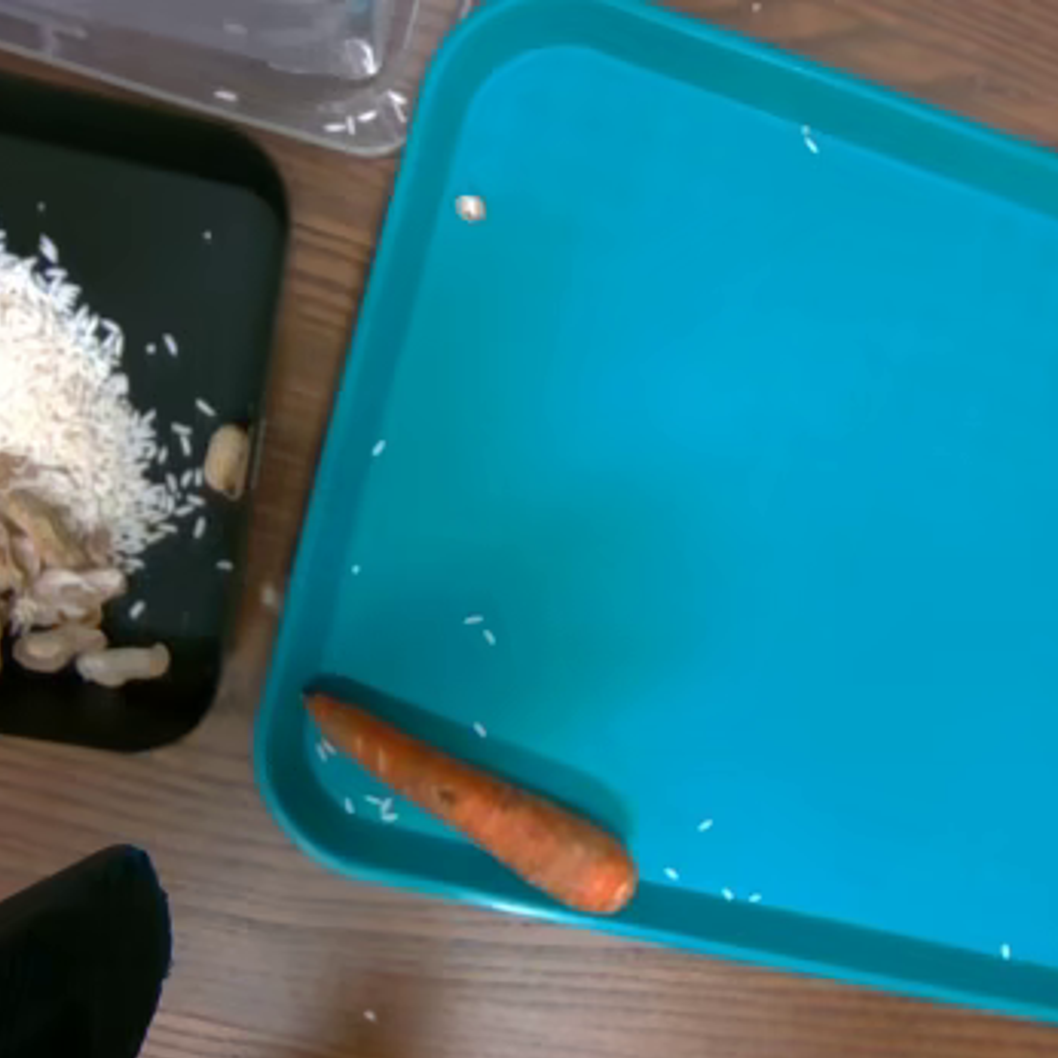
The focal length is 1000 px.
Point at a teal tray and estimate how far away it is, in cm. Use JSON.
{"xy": [921, 469], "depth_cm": 36.0}
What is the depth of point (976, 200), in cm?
35.0
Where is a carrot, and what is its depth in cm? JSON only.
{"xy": [567, 857], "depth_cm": 33.1}
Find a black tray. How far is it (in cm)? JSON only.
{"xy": [120, 178], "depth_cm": 30.7}
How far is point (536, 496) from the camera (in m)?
0.341
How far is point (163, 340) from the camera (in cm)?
31.5
